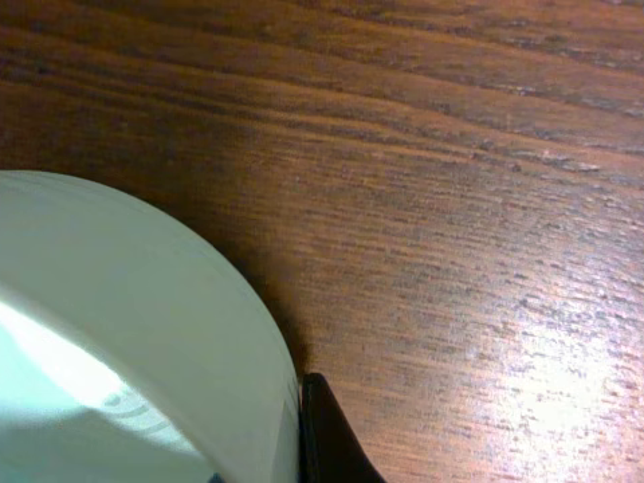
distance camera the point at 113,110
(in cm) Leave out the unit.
7.9
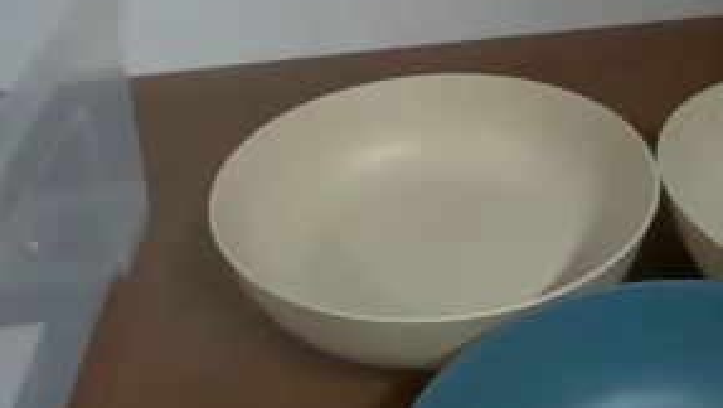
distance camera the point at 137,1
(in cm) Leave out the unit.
59.8
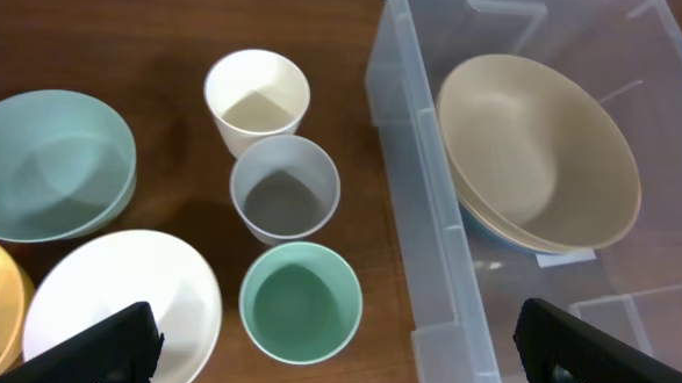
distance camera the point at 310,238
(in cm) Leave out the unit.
34.3
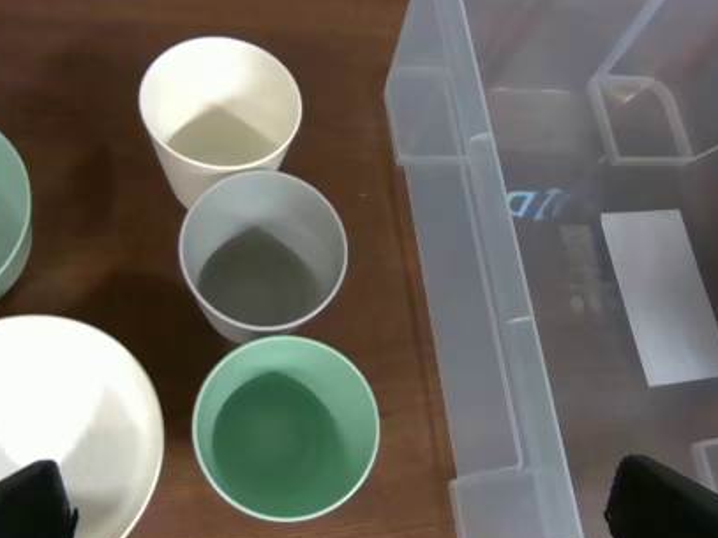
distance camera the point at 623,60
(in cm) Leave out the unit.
43.5
